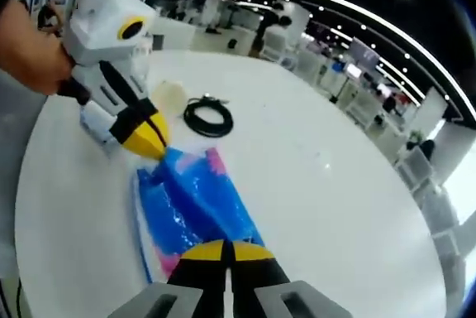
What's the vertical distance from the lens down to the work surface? 0.198 meters
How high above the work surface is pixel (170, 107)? 0.024 meters
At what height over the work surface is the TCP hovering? 0.074 meters
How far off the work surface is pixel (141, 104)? 0.103 meters
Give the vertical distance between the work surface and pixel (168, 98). 0.040 meters
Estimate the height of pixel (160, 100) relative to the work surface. 0.034 meters
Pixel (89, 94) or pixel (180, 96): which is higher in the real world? Pixel (89, 94)
